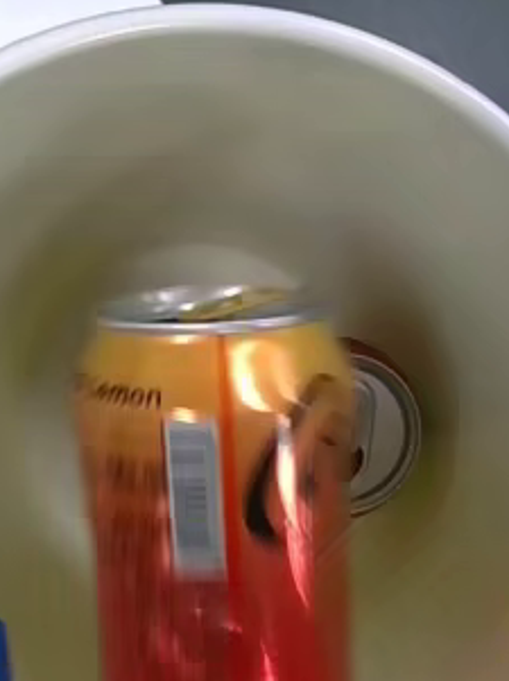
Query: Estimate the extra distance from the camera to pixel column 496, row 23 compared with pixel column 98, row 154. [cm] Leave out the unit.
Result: 77.6
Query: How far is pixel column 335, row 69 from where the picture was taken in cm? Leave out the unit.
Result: 19.8
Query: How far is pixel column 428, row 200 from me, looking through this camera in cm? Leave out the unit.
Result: 24.1
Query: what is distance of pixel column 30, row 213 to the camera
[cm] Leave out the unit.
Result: 25.0
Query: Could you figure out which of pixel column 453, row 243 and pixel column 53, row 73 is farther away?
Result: pixel column 453, row 243
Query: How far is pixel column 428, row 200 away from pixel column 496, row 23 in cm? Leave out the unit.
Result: 86.7
